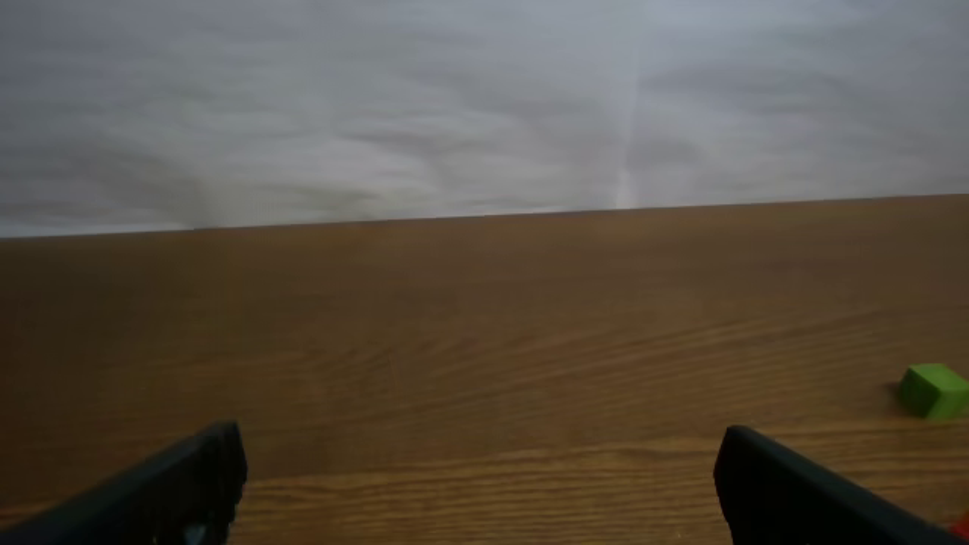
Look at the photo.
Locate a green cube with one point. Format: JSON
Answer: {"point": [936, 389]}
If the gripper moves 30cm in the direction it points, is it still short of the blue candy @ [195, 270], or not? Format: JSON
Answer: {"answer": null}
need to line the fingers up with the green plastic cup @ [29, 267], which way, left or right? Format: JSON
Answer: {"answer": null}
